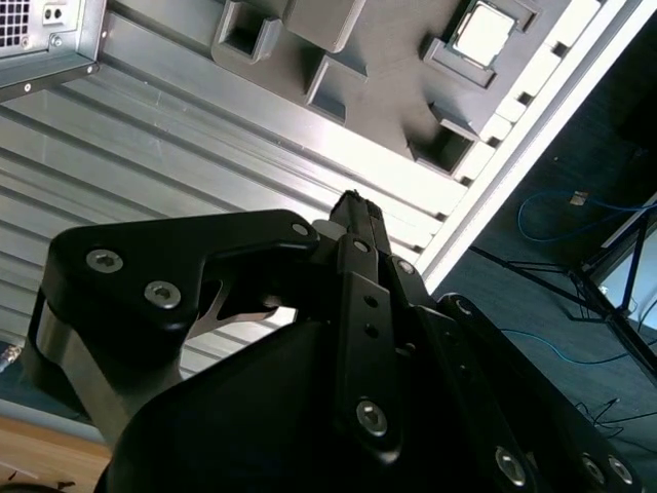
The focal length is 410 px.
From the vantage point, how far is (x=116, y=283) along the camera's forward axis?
72 millimetres

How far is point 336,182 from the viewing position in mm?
365

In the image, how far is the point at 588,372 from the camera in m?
1.710

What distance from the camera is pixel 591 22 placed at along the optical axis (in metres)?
0.292

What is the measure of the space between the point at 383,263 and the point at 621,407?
2279 millimetres

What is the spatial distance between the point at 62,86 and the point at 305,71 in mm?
201

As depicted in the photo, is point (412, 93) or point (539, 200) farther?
point (539, 200)

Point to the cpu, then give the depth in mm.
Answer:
[482, 36], 281 mm

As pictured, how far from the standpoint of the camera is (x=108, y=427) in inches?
2.73

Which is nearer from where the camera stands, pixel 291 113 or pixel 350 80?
pixel 350 80

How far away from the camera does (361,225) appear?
0.143m

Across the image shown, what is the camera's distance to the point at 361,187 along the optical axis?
367 mm

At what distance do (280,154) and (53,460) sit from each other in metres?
0.886

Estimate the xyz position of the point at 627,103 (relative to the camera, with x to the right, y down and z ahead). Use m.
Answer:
(0.845, -0.397, 1.131)

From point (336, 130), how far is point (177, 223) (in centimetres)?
26.5

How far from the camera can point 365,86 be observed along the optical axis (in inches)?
12.38

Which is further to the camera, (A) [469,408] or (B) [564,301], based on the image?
(B) [564,301]

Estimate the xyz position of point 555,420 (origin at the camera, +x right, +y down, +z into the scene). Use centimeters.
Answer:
(4.8, 3.7, 8.5)
